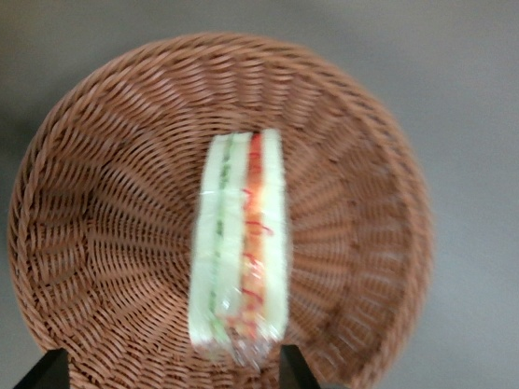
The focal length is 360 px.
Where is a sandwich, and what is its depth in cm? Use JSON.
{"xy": [238, 246], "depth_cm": 19.6}
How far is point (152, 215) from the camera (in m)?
0.286
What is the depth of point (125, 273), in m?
0.295
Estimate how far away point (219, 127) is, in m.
0.272
